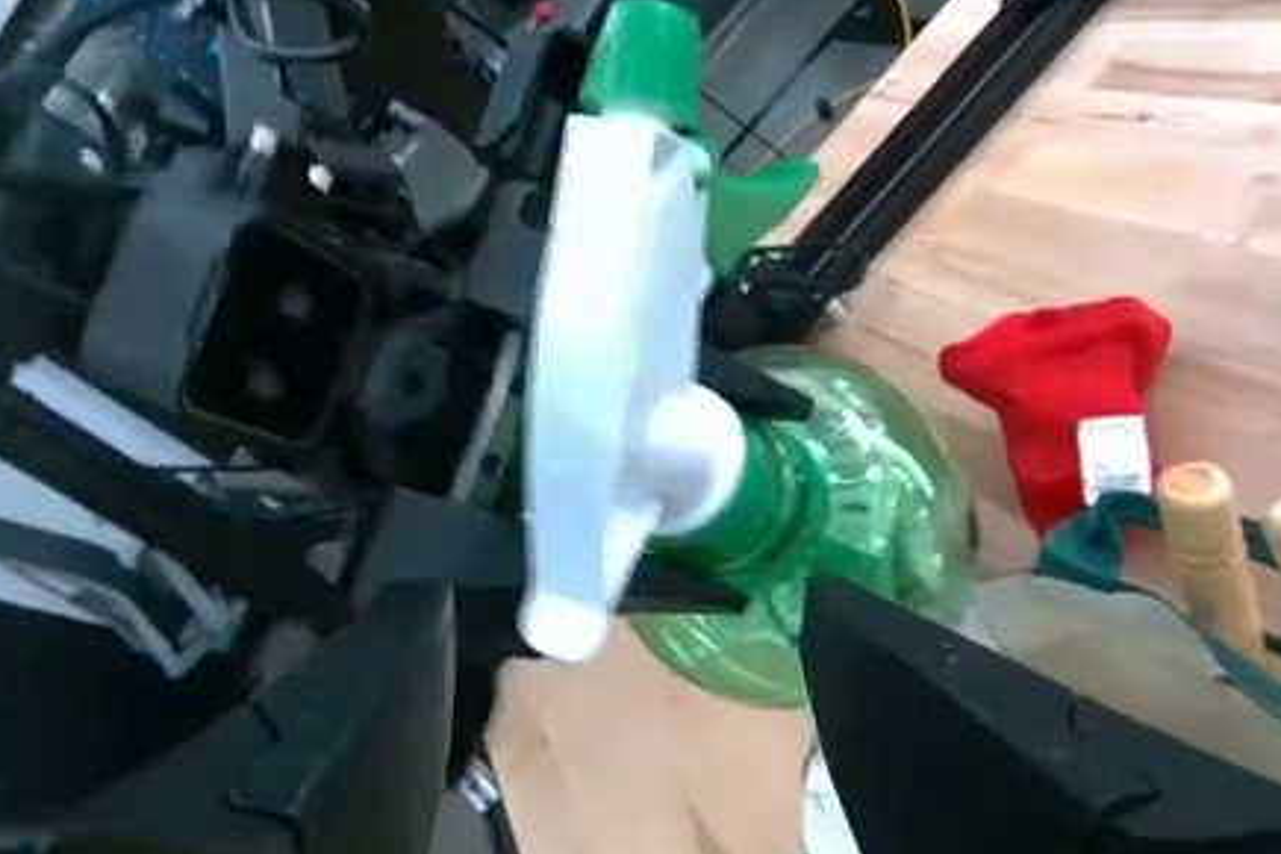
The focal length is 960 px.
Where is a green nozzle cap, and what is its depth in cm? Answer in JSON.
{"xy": [643, 63], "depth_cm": 13.1}
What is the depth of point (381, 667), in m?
0.08
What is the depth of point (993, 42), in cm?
73.7
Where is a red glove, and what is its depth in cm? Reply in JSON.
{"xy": [1055, 369], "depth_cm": 45.6}
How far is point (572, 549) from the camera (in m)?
0.14
